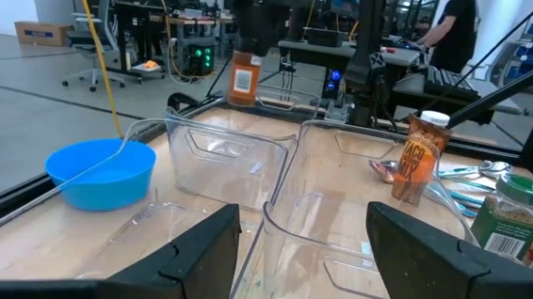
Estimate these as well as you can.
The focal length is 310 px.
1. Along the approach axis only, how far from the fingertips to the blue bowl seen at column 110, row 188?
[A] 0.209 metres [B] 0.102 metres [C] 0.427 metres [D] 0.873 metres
A
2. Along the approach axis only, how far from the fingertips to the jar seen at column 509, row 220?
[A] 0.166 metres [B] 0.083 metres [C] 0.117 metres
A
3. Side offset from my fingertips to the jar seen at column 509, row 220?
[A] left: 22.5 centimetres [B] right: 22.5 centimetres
B
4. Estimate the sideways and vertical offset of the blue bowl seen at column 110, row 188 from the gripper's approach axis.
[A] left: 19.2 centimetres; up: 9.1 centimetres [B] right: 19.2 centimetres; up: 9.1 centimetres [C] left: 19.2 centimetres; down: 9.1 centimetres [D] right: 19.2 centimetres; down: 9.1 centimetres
C
